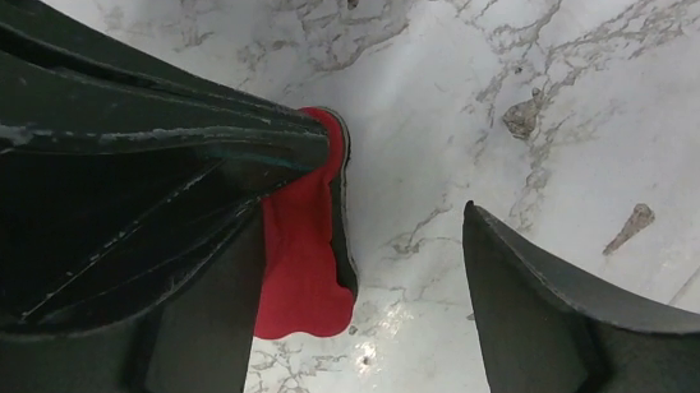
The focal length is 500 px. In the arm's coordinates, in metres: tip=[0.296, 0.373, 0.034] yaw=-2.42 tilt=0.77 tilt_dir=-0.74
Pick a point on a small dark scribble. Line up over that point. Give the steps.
Small dark scribble: at (641, 217)
Where the gripper would land: (370, 203)
Gap right in the picture ≈ 0.088 m
Gap up in the picture ≈ -0.004 m
Picture right, in the arm's axes = (cos(yaw), sin(yaw)) = (cos(-2.42), sin(-2.42)) = (-0.751, -0.661)
Picture up, in the arm's axes = (-sin(yaw), cos(yaw)) = (0.661, -0.751)
Move = gap right · picture right + gap up · picture up = 0.088 · (-0.751, -0.661) + (-0.004) · (0.661, -0.751) = (-0.069, -0.055) m
New position = tip + move = (0.296, 0.373) + (-0.069, -0.055) = (0.227, 0.318) m
Distance to move = √((-0.069)² + (-0.055)²) = 0.088 m
Lined up to begin with (within 0.02 m)? 0.088 ≥ 0.02, so no
